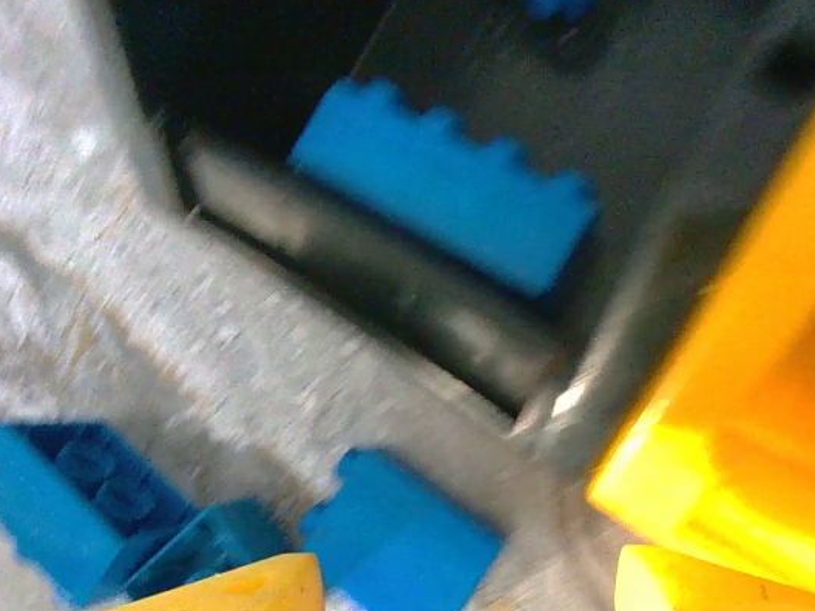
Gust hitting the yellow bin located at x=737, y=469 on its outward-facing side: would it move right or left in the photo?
left
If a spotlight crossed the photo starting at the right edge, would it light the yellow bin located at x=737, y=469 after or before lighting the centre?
before
